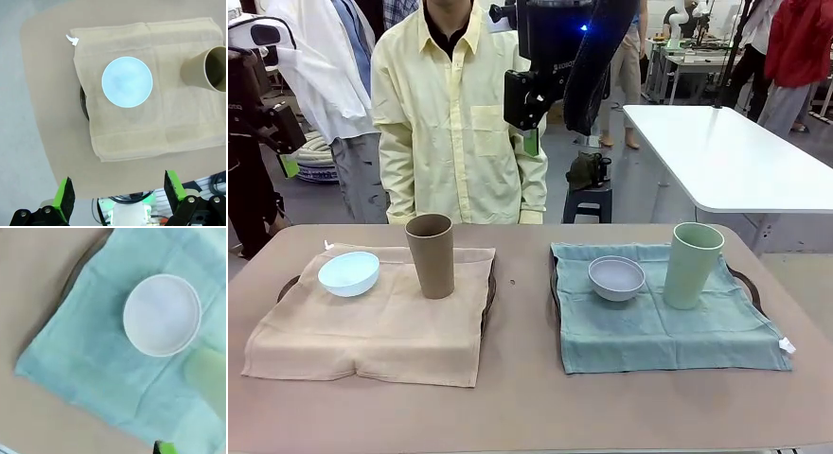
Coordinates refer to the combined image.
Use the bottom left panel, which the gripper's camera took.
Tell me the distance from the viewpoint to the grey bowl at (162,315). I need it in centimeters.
50.8 centimeters

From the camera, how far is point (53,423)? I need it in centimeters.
54.1 centimeters

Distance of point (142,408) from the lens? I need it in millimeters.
550 millimeters

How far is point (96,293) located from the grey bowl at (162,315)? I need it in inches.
4.0 inches

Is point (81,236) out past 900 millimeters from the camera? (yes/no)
No

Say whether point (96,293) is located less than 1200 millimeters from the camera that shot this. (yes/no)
Yes

